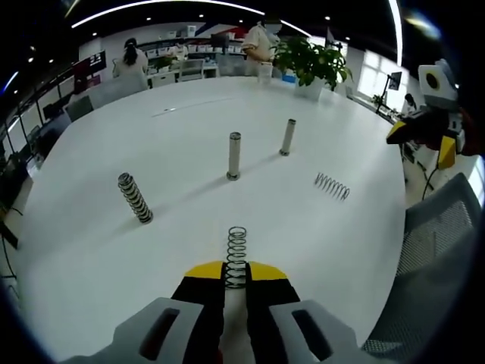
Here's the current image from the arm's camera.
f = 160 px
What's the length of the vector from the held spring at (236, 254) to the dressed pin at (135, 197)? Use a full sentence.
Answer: Going straight from the held spring to the dressed pin covers 0.10 m.
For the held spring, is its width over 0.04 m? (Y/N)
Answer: N.
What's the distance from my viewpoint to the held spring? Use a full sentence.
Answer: The image puts the held spring at a depth of 0.13 m.
